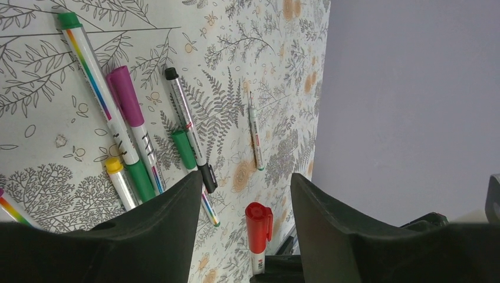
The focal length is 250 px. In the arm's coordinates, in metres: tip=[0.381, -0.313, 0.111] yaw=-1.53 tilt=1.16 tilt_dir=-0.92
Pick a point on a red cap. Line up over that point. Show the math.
Red cap: pixel (257, 212)
Spot straight below the gripper: (140, 150)
Offset right in the image ≈ -0.014 m (as if seen from straight overhead; perspective puts the point's pixel right of the landing spot)
Offset up in the image ≈ -0.012 m
Image right, in the arm's axes = (cos(yaw), sin(yaw)) = (cos(-1.53), sin(-1.53)) = (0.041, -0.999)
Image up, in the arm's axes = (-sin(yaw), cos(yaw)) = (0.999, 0.041)
Move = offset right * image right + offset up * image up = -0.014 * (0.041, -0.999) + (-0.012) * (0.999, 0.041) = (-0.013, 0.013) m
Target = tip + move = (0.381, -0.313) + (-0.013, 0.013) = (0.368, -0.300) m
Distance to move = sqrt((-0.013)^2 + 0.013^2) = 0.018 m
Lined up before the move (within 0.02 m)? 0.018 < 0.02, so yes
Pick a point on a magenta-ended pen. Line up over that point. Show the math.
Magenta-ended pen: pixel (118, 79)
Spot straight below the gripper: (140, 150)
Offset right in the image ≈ -0.010 m
Offset up in the image ≈ 0.052 m
Image right, in the arm's axes = (cos(yaw), sin(yaw)) = (cos(-1.53), sin(-1.53)) = (0.041, -0.999)
Image up, in the arm's axes = (-sin(yaw), cos(yaw)) = (0.999, 0.041)
Move = offset right * image right + offset up * image up = -0.010 * (0.041, -0.999) + 0.052 * (0.999, 0.041) = (0.052, 0.012) m
Target = tip + move = (0.381, -0.313) + (0.052, 0.012) = (0.433, -0.301) m
Distance to move = sqrt(0.052^2 + 0.012^2) = 0.053 m
Lined up before the move (within 0.02 m)? 0.053 >= 0.02, so no
